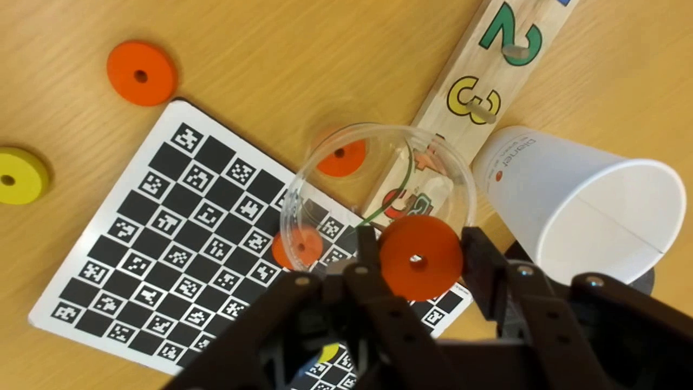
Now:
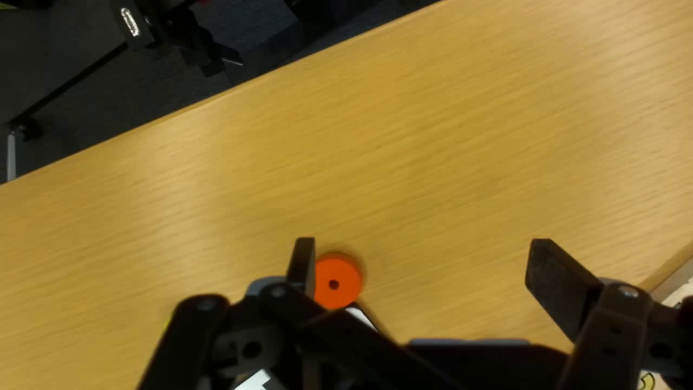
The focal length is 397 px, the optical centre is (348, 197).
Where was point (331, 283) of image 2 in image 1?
[137, 73]
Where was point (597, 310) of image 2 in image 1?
on the gripper
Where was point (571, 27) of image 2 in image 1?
out of view
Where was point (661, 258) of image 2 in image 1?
out of view
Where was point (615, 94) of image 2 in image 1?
out of view
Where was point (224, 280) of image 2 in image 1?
[21, 110]
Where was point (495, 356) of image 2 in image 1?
on the gripper
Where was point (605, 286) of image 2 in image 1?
on the gripper
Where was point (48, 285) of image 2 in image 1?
out of view
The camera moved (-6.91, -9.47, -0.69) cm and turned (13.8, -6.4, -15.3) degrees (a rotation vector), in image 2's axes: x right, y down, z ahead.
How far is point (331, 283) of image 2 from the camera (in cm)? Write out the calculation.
Same point in image 1: (137, 73)
Lens distortion: small
Corrected for the turn = (137, 73) rotated by (-13.8, 6.4, 15.3) degrees = (224, 135)
Parallax in y = 135 - 283 = -148 px
Pixels from centre = 135 - 197 = -62 px
Depth = (focal length · move down - pixels from centre · move ahead) / parallax = (397 · (-9.47) - (-62) · (-0.69)) / (-148) = (-3759.59 - 42.78) / (-148) = -3802.37 / (-148) = 25.7 cm
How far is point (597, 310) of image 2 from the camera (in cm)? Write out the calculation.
Same point in image 1: it moves with the camera, so can't triangulate
Depth by eye ≈ 10.0 cm
